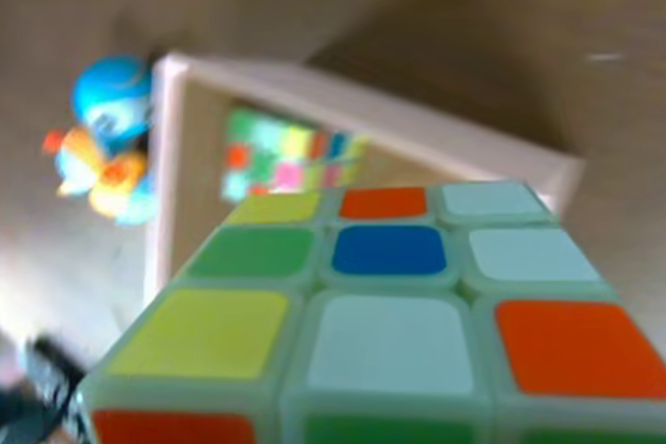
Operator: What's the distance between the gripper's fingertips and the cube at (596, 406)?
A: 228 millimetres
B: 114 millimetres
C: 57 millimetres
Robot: C
